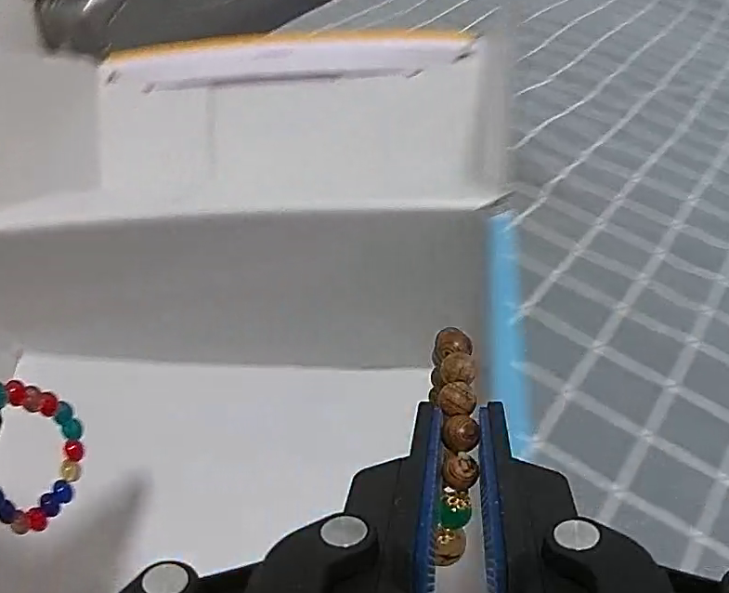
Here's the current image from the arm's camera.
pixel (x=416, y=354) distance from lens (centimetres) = 30.7
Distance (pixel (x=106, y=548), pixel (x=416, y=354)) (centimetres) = 20.8
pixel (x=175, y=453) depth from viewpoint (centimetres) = 30.6
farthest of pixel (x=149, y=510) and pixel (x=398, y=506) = pixel (x=149, y=510)
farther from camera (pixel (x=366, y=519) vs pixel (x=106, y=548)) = pixel (x=106, y=548)
